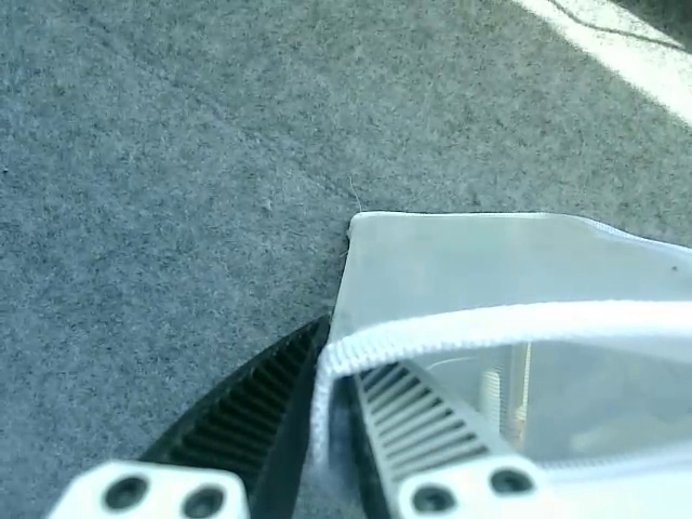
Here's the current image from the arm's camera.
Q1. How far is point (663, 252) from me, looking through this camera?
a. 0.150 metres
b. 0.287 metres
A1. b. 0.287 metres

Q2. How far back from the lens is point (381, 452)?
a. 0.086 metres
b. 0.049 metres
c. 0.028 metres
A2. a. 0.086 metres

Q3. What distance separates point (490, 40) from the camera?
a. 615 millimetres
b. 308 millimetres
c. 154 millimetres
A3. b. 308 millimetres

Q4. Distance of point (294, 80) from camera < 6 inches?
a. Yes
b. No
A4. b. No

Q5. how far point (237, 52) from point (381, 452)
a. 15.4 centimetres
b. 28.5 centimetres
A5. b. 28.5 centimetres

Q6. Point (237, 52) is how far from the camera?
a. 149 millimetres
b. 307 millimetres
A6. b. 307 millimetres

